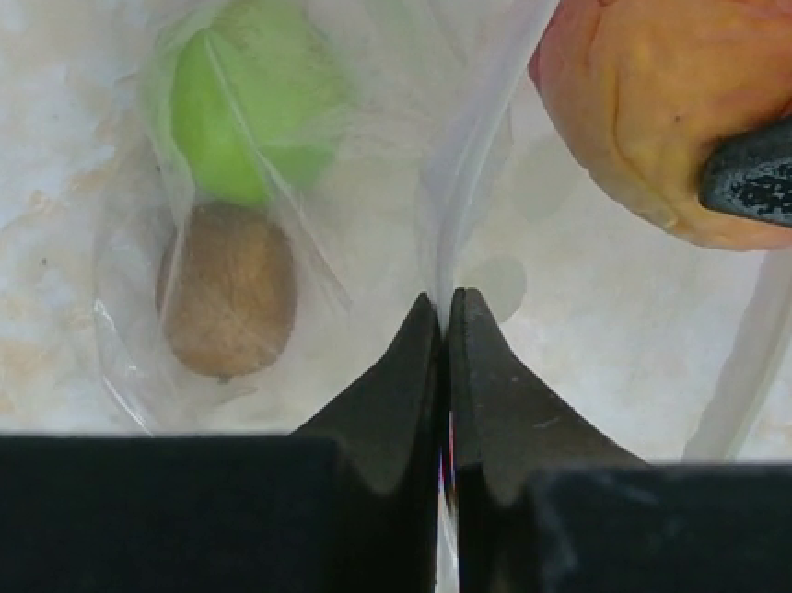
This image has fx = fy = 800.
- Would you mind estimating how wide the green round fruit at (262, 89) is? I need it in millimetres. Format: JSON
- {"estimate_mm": 74}
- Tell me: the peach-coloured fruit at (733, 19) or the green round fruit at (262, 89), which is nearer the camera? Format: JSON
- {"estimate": "peach-coloured fruit"}
